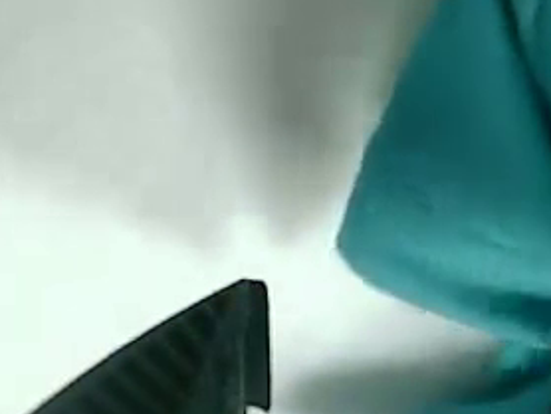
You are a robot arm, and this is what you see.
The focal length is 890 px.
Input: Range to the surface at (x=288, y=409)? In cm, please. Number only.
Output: 14.2
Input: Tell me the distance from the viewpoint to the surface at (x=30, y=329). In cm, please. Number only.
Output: 14.4
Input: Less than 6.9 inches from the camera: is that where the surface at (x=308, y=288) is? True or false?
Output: True.
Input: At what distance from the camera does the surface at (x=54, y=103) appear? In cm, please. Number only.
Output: 12.3
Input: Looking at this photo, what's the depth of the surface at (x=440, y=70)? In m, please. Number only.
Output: 0.109
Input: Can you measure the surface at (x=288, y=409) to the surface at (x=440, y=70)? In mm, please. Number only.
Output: 62
